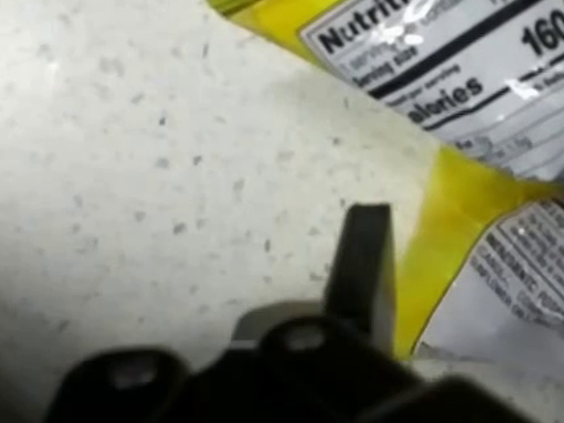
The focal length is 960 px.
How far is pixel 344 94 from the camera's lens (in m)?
0.230

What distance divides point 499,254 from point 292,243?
0.059 m

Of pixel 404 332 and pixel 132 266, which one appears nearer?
pixel 404 332

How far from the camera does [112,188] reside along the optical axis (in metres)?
0.236

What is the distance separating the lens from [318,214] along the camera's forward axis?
23.2cm

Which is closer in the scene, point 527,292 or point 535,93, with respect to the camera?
point 535,93

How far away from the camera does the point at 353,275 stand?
136 mm

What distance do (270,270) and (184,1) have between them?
0.066 meters

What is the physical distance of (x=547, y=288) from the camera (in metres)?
0.184

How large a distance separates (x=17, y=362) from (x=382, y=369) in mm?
152

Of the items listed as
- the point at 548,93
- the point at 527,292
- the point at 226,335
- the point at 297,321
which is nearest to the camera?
the point at 297,321

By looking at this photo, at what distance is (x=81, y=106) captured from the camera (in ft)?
0.772

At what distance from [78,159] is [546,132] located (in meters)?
0.118

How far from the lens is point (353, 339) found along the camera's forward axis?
11.3 centimetres

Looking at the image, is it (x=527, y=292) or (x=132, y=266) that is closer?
(x=527, y=292)

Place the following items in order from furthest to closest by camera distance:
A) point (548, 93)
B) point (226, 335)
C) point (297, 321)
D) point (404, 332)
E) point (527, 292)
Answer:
point (226, 335), point (404, 332), point (527, 292), point (548, 93), point (297, 321)

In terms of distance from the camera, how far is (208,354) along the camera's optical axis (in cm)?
23.7

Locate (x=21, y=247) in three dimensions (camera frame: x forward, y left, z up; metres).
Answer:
(0.239, 0.058, -0.008)

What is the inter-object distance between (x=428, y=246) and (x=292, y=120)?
47mm

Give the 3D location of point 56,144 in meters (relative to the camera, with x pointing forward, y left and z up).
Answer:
(0.237, 0.051, 0.016)

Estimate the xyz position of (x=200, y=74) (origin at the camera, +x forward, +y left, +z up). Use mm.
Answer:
(233, 19, 32)

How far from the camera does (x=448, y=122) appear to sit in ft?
0.562

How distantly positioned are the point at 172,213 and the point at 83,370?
0.123m
